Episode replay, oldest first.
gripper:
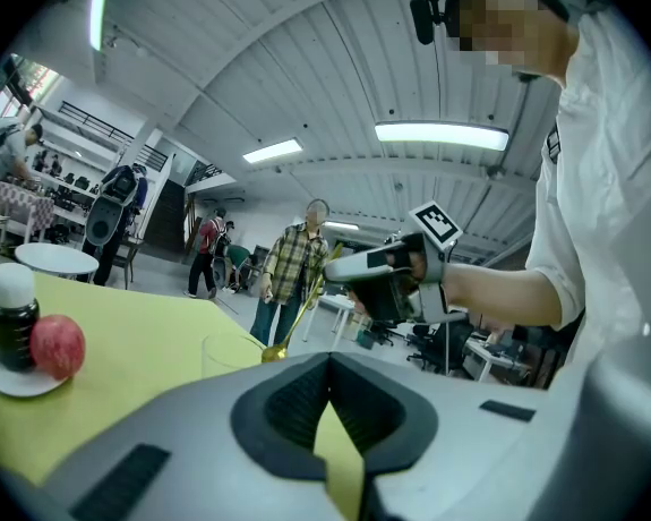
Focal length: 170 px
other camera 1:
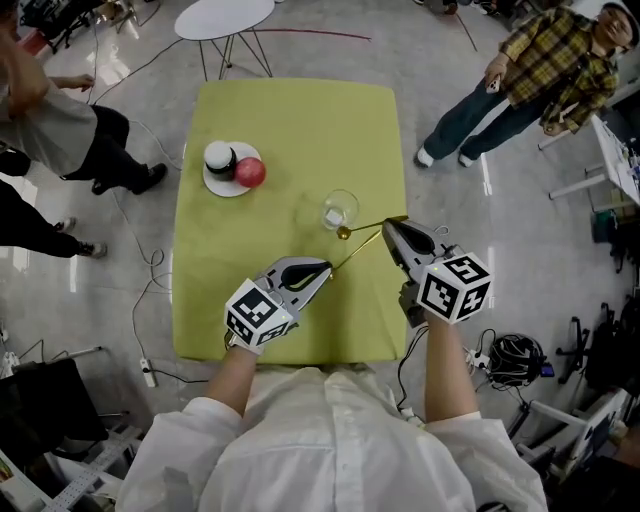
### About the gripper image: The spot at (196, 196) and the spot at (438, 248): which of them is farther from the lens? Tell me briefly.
the spot at (196, 196)

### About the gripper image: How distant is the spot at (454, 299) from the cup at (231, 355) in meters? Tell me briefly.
About 0.290 m, straight-line.

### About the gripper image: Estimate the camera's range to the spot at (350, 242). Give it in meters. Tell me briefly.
The spot at (350, 242) sits about 4.196 m away.

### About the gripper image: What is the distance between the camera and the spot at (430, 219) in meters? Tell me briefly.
The spot at (430, 219) sits about 0.202 m away.

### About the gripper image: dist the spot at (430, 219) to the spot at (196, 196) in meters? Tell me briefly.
~6.284 m

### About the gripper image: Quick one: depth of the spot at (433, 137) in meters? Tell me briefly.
It's 1.056 m away.

